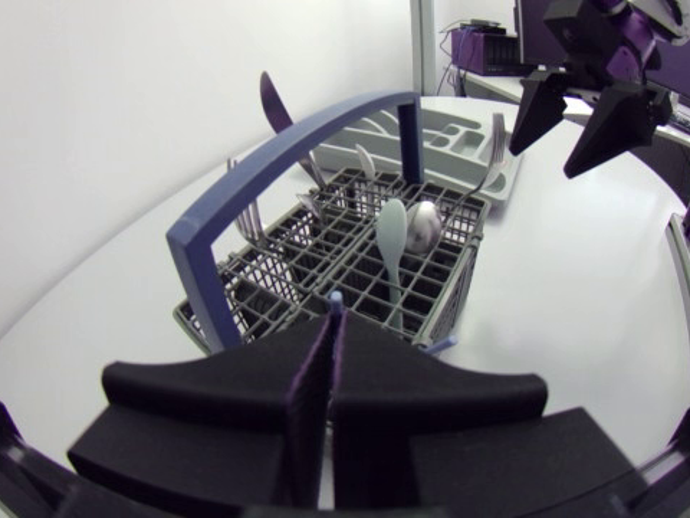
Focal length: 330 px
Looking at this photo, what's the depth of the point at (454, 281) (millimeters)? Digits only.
193
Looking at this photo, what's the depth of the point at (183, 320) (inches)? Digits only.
7.5
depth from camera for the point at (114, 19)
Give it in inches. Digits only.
13.3
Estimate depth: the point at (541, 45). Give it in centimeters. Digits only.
91.1
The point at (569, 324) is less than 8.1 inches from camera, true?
No
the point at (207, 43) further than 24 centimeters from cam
Yes
